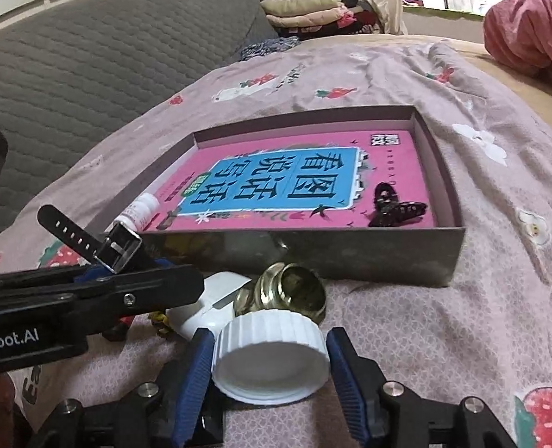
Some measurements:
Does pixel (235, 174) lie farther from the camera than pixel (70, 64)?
Nope
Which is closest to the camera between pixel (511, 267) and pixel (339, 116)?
pixel (511, 267)
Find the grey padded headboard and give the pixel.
(90, 58)
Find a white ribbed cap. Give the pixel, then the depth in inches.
(270, 364), 4 inches
